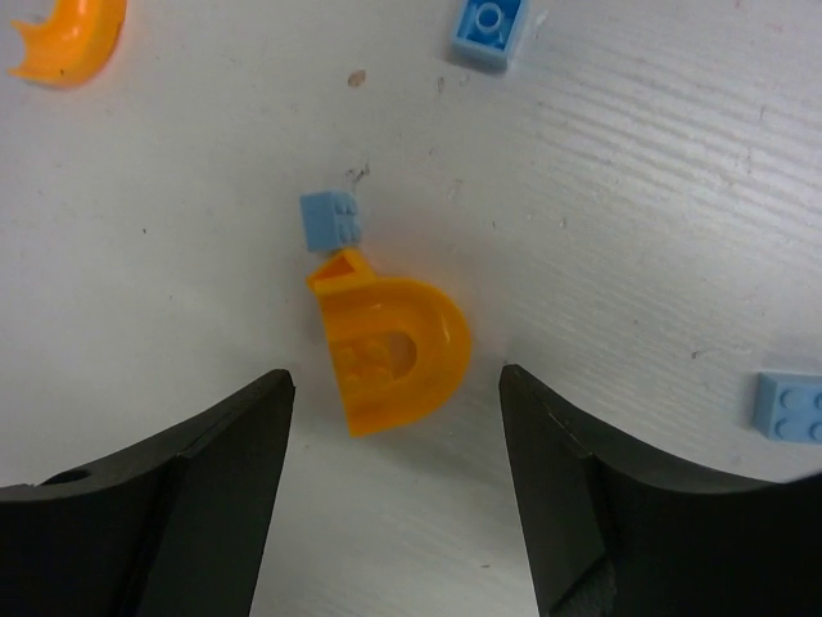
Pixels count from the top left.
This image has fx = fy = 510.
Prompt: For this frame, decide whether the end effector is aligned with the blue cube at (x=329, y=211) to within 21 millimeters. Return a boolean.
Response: false

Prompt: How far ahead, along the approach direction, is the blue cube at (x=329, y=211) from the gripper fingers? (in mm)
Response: 29 millimeters

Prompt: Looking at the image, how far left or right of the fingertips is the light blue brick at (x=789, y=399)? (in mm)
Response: right by 101 millimeters

